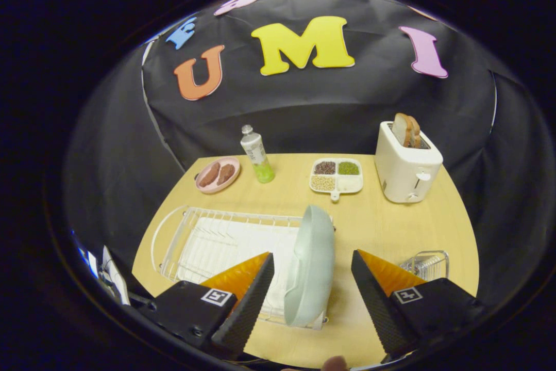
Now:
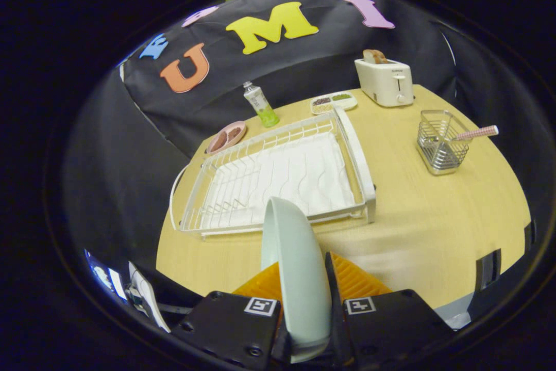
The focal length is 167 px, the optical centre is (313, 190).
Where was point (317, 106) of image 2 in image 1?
[317, 175]
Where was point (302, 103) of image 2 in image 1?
[305, 159]
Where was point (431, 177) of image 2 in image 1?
hidden
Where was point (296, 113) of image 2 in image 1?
[294, 174]
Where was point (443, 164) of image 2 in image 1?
hidden
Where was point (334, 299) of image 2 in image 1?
on the gripper
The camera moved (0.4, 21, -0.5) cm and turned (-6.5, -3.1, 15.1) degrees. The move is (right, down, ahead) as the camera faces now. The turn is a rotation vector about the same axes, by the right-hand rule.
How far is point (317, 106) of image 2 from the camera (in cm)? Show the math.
Match in image 1: (317, 175)
Lens distortion: too large to triangulate
Depth by eye ≈ 51.6 cm
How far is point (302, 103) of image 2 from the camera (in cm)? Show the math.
Match in image 1: (305, 159)
Lens distortion: too large to triangulate
Depth by eye ≈ 59.8 cm
